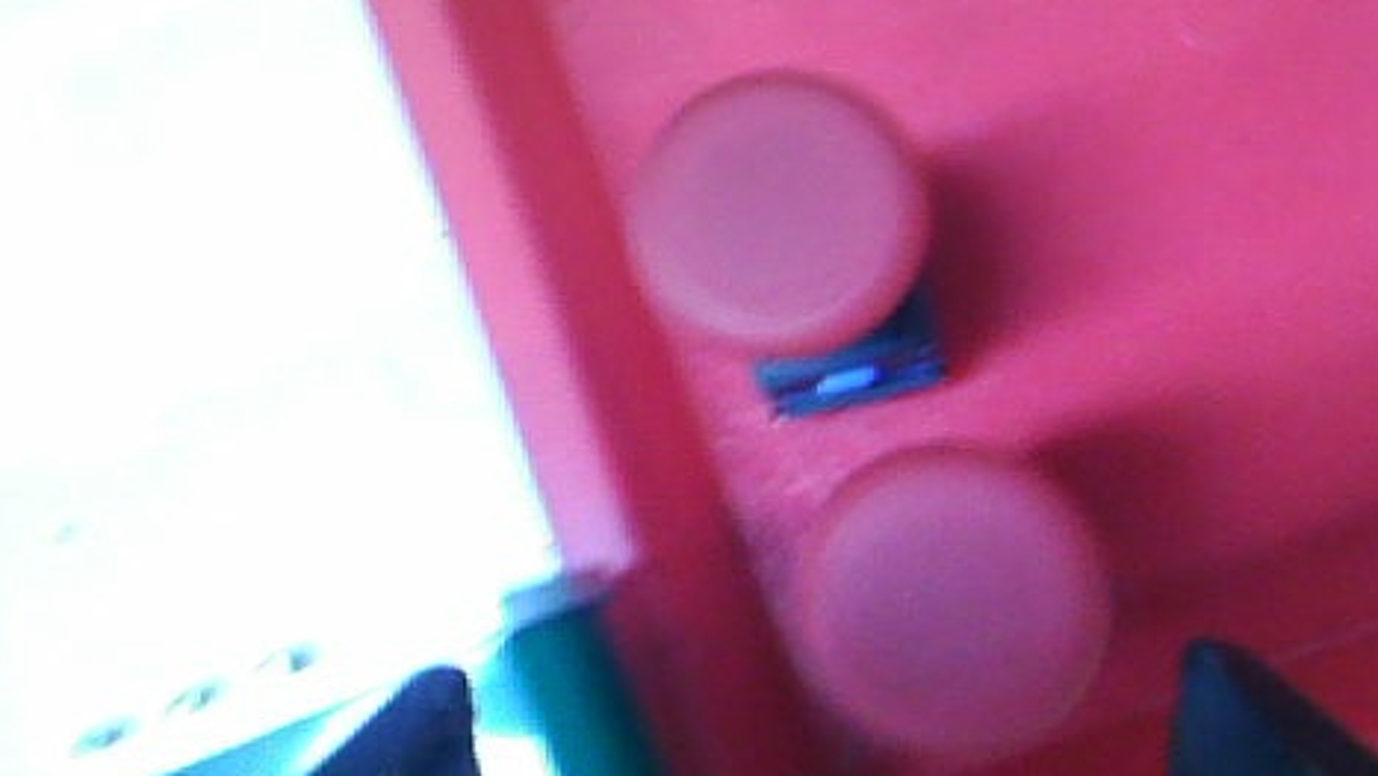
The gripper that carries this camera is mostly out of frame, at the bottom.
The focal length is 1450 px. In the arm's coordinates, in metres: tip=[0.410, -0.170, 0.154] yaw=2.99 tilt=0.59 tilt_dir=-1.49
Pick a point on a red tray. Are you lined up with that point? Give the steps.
Red tray: pixel (1314, 36)
Spot straight below the gripper: (924, 741)
Error right in the picture: about 0.064 m
Error up in the picture: about 0.114 m
Picture right, in the arm's axes = (cos(yaw), sin(yaw)) = (cos(2.99), sin(2.99)) = (-0.989, 0.151)
Picture up, in the arm's axes = (-sin(yaw), cos(yaw)) = (-0.151, -0.989)
Move = error right * picture right + error up * picture up = 0.064 * (-0.989, 0.151) + 0.114 * (-0.151, -0.989) = (-0.081, -0.103) m
Target = tip + move = (0.410, -0.170) + (-0.081, -0.103) = (0.329, -0.273) m
Distance to move = sqrt((-0.081)^2 + (-0.103)^2) = 0.131 m
Lined up (within 0.02 m)? 0.131 >= 0.02, so no
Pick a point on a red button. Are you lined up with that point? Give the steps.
Red button: pixel (777, 205)
Spot straight below the gripper: (924, 741)
Error right in the picture: about -0.016 m
Error up in the picture: about 0.065 m
Picture right, in the arm's axes = (cos(yaw), sin(yaw)) = (cos(2.99), sin(2.99)) = (-0.989, 0.151)
Picture up, in the arm's axes = (-sin(yaw), cos(yaw)) = (-0.151, -0.989)
Move = error right * picture right + error up * picture up = -0.016 * (-0.989, 0.151) + 0.065 * (-0.151, -0.989) = (0.006, -0.067) m
Target = tip + move = (0.410, -0.170) + (0.006, -0.067) = (0.416, -0.237) m
Distance to move = sqrt(0.006^2 + (-0.067)^2) = 0.067 m
Lined up (within 0.02 m)? 0.067 >= 0.02, so no
